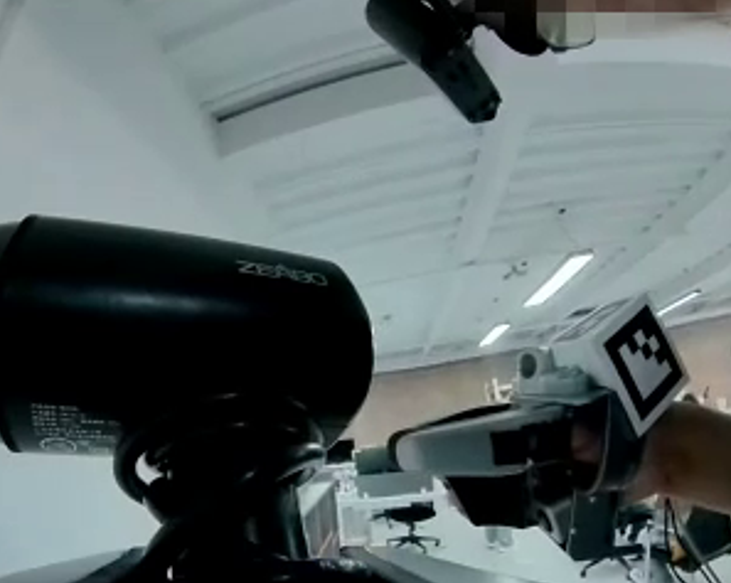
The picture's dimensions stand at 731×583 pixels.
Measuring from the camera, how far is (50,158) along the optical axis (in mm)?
443

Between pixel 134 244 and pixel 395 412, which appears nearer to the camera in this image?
pixel 134 244

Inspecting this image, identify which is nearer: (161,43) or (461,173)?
(161,43)

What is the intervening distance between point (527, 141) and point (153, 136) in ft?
5.369

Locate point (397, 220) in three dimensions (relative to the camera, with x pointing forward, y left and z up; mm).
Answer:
(2225, -186, 406)

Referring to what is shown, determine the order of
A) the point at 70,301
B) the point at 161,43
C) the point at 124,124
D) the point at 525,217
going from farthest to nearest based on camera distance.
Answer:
the point at 525,217 → the point at 161,43 → the point at 124,124 → the point at 70,301

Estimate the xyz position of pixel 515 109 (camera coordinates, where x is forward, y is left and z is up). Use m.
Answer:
(1.517, -0.620, 0.726)

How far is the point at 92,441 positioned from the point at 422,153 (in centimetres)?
182.4

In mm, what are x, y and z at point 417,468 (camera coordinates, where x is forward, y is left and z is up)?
(239, -40, -116)

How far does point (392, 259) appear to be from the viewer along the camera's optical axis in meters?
2.660

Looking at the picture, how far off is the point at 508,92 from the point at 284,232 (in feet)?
4.152

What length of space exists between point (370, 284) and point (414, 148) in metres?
1.393

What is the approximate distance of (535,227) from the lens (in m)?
2.616

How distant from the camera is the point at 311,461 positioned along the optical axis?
3.98 inches

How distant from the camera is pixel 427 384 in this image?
5127 mm

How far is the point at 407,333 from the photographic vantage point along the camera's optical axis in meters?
4.306

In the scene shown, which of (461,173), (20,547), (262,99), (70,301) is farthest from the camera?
(461,173)

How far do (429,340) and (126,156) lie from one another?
14.366 feet

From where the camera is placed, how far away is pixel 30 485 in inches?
10.88

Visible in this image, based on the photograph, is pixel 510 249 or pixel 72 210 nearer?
pixel 72 210

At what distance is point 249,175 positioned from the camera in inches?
63.07

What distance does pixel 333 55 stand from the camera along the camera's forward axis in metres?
1.208

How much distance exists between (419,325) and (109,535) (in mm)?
3882
